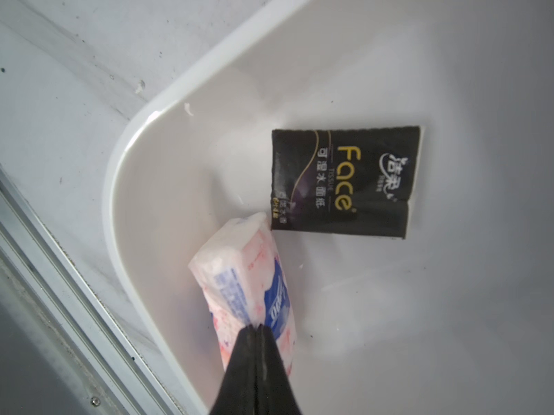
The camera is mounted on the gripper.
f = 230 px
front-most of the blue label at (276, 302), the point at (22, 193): blue label at (276, 302)
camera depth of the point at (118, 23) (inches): 4.8
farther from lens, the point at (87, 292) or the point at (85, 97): point at (87, 292)
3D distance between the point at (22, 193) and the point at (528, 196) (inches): 12.3
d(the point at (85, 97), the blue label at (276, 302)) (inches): 6.4
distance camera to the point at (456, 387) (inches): 5.8
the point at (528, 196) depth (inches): 4.6
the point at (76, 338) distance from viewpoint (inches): 7.6
